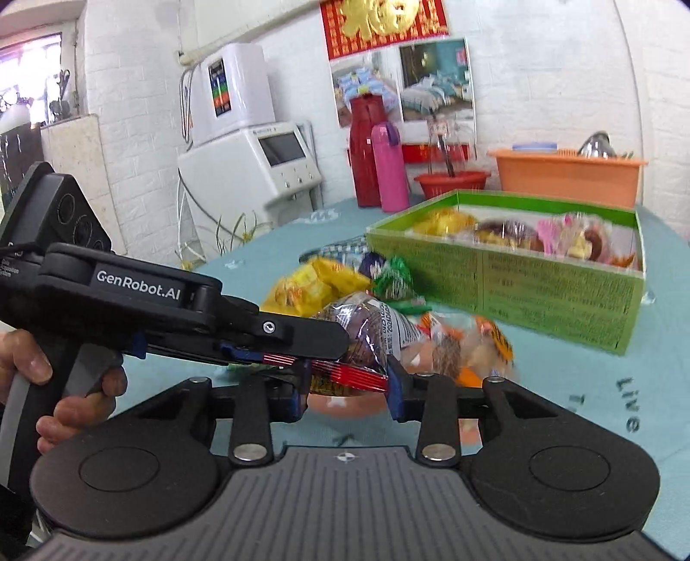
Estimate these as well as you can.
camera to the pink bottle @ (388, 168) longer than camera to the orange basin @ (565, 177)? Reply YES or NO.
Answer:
YES
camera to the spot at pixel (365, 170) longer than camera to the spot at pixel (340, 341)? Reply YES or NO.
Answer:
YES
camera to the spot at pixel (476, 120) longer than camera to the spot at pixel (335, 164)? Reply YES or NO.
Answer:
NO
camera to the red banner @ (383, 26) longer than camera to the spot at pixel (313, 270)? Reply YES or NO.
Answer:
YES
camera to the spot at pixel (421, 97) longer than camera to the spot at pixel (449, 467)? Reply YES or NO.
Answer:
YES
